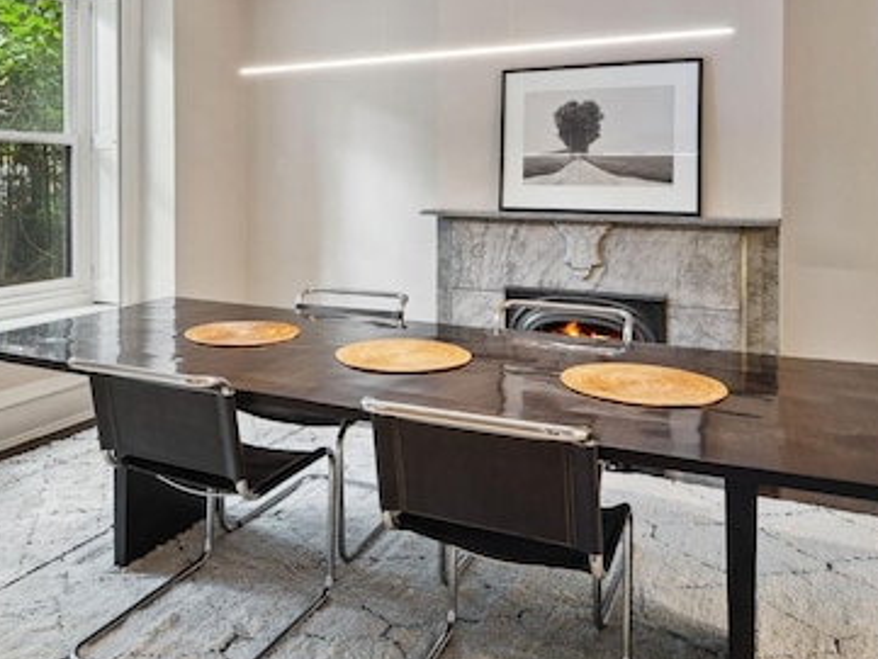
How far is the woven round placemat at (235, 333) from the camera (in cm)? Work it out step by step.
Edges: (183, 334), (298, 334)
True size ~ 38.1 cm
Size in pixels = 298 - 183 = 115 px
Focal length ~ 810 px
Depth = focal length * true size / size in pixels = 810 * 38.1 / 115 = 268.4 cm
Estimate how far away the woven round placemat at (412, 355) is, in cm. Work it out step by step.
Edges: (335, 355), (472, 355)
True size ~ 39.8 cm
Size in pixels = 472 - 335 = 137 px
Depth = focal length * true size / size in pixels = 810 * 39.8 / 137 = 235.3 cm
